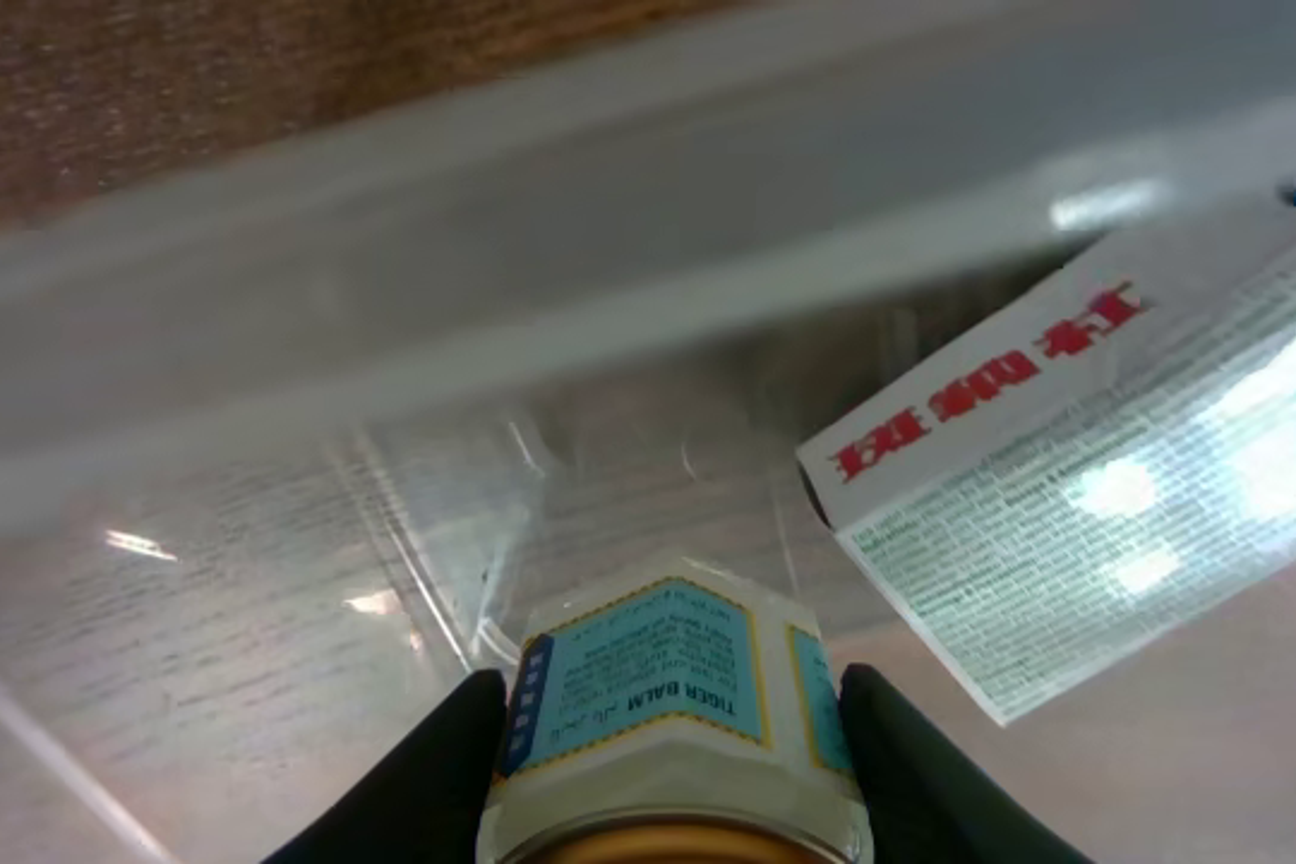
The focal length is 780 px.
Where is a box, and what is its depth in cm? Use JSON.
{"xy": [1184, 411], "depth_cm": 9.7}
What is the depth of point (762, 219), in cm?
11.7
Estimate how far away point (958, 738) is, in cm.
18.1
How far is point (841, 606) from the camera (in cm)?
15.6
